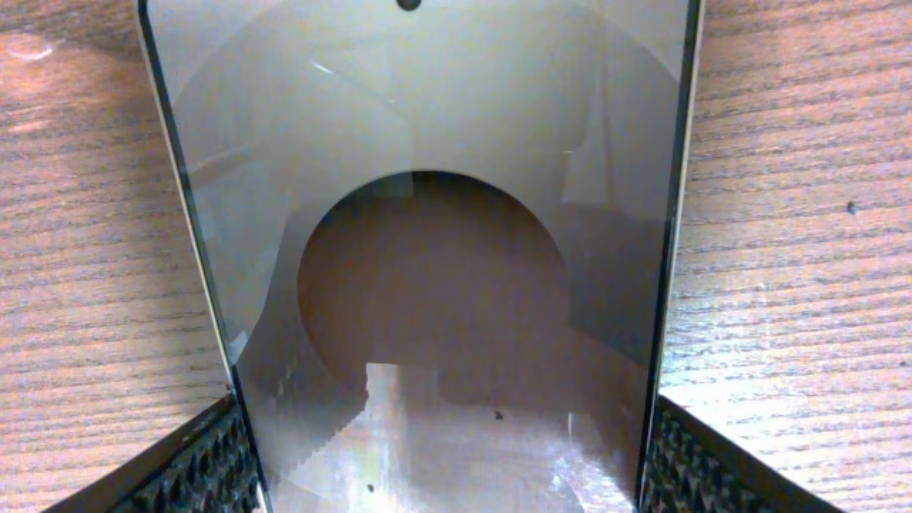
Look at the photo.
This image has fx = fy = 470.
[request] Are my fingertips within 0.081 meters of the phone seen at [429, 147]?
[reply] yes
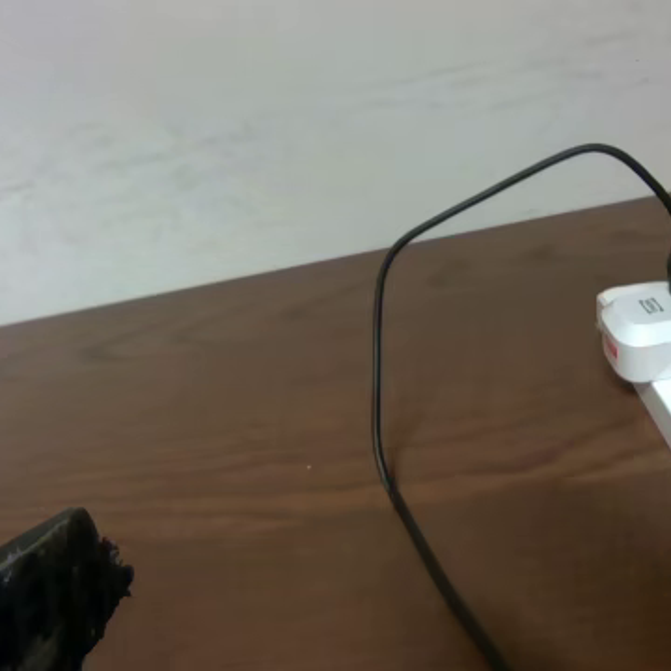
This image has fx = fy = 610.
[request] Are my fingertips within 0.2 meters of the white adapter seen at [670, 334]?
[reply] no
